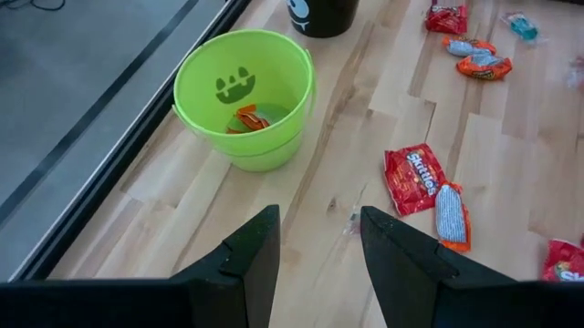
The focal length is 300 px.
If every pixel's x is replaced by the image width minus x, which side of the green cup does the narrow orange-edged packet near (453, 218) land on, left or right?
left

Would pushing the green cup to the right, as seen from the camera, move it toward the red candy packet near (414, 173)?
yes

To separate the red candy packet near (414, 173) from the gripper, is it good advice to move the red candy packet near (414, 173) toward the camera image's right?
yes

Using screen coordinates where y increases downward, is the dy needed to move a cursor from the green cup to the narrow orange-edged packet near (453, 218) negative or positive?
positive

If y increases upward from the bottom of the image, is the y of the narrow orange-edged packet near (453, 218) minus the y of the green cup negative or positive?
negative

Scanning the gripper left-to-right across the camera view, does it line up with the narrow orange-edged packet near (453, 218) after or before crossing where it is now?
after

